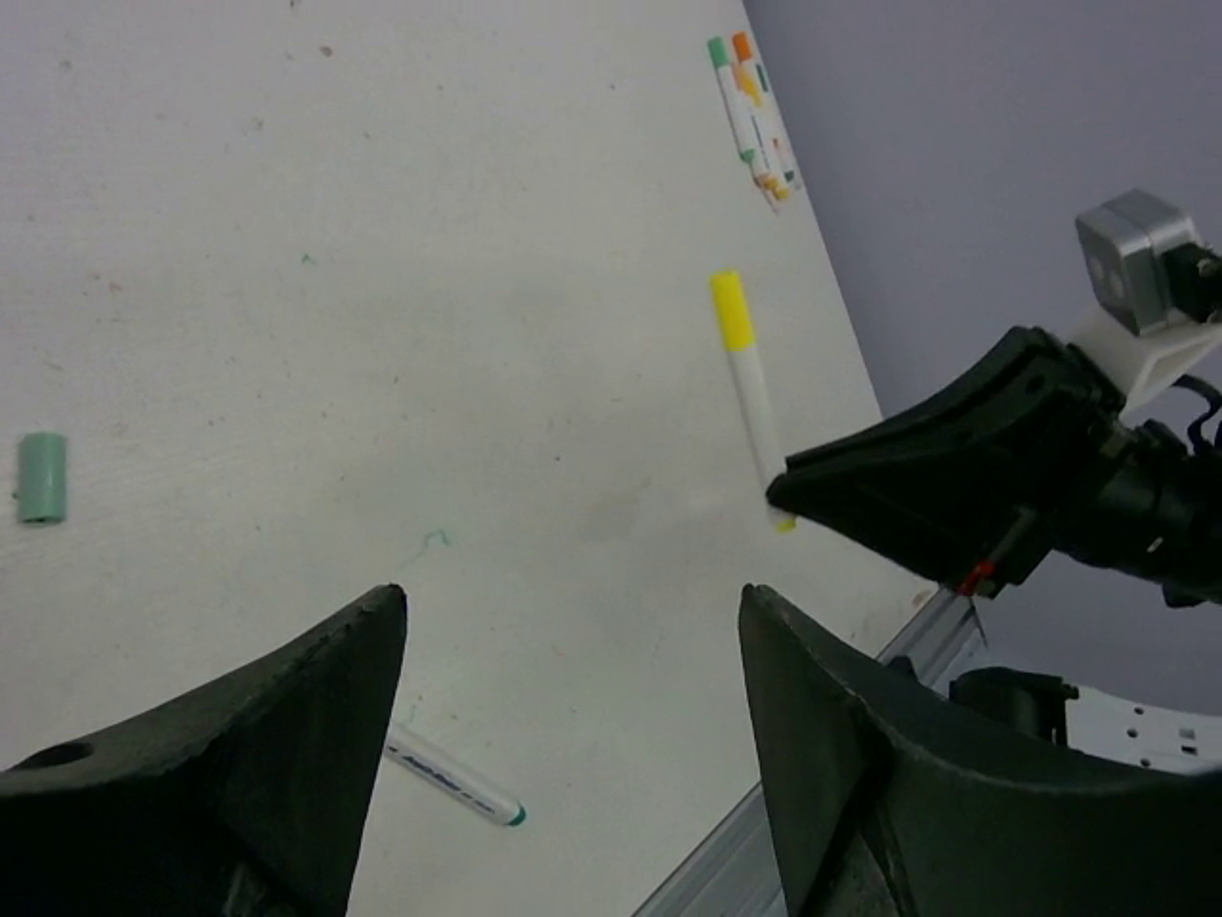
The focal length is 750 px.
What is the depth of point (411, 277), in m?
0.394
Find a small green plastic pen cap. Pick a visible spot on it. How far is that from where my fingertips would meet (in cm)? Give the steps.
Where the fingertips would meet: at (581, 587), depth ~ 14.8 cm
Small green plastic pen cap: at (44, 449), depth ~ 25.8 cm
Forward = object depth - fingertip depth = 25.8 - 14.8 = 11.0 cm
Right of the fingertips ~ -19.5 cm
Down from the fingertips ~ -2.9 cm
Distance = sqrt(forward**2 + right**2 + down**2) = sqrt(11.0**2 + (-19.5)**2 + (-2.9)**2) = 22.6 cm
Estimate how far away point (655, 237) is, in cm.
56.6
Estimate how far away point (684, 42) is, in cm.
67.0
